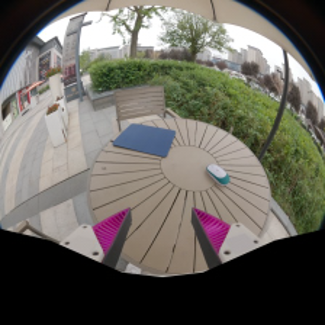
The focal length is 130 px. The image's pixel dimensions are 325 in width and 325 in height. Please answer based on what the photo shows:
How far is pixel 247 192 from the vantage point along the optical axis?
403 millimetres

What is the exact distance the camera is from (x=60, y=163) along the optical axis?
134.1 cm

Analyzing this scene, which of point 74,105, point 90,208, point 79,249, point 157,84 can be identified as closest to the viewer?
point 79,249

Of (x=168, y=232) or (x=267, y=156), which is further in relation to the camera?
(x=267, y=156)

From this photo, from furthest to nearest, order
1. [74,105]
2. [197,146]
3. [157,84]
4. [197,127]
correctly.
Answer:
[74,105], [157,84], [197,127], [197,146]

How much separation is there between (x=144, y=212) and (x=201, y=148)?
1.247 ft

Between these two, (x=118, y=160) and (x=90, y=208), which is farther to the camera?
(x=118, y=160)

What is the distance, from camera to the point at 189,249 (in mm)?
274

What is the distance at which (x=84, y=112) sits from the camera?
8.034 ft

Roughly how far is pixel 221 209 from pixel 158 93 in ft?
3.642

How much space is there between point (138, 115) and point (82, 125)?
166.1 centimetres

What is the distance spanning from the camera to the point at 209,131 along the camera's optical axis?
684mm

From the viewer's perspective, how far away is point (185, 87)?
7.592ft

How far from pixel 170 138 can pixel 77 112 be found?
10.233 feet

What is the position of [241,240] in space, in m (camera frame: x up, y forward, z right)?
(-0.061, 0.070, 0.062)

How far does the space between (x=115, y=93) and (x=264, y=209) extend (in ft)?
4.114

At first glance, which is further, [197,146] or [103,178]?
[197,146]

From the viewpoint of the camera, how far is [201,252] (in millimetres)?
261

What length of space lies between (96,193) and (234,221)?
18.07 inches

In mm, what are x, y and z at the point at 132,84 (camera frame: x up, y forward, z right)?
(2037, 2843, -789)

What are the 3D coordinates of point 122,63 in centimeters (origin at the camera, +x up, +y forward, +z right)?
(244.6, 229.0, -99.1)

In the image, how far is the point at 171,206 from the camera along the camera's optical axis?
1.225 feet

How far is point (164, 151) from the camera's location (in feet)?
1.734
